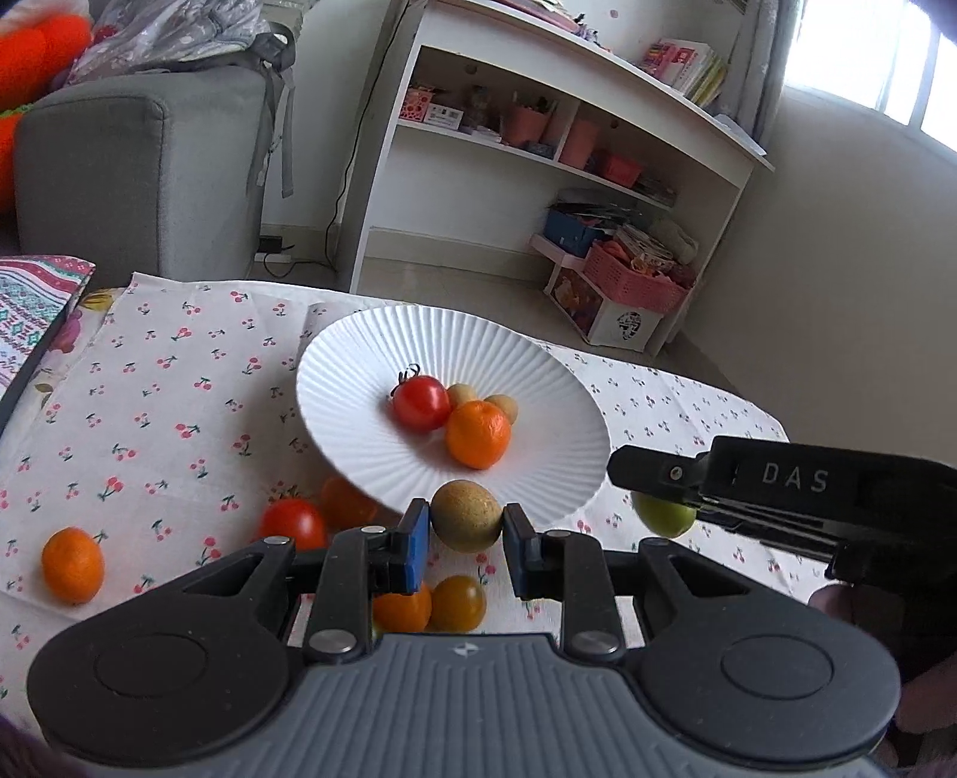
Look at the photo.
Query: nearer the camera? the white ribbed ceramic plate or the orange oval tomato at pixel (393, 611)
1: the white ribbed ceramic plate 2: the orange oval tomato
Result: 2
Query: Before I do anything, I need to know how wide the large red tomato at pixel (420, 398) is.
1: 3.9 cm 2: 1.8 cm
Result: 1
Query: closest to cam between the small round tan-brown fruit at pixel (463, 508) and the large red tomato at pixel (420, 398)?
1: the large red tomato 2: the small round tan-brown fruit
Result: 2
